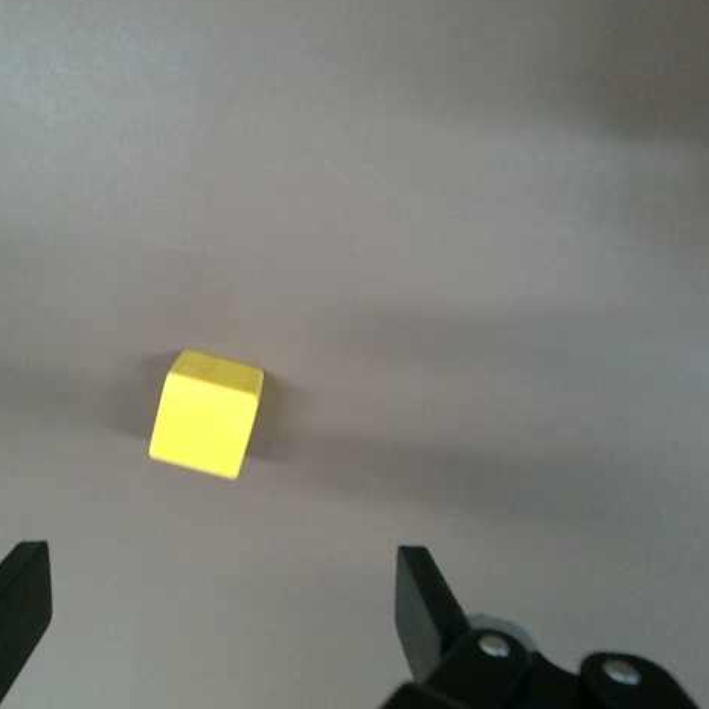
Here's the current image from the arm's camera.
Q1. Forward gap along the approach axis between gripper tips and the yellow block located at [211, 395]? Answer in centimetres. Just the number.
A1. 14.5

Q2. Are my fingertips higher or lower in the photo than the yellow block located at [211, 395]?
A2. lower

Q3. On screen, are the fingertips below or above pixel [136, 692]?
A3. above

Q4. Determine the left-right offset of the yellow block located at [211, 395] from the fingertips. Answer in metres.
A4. left 0.017

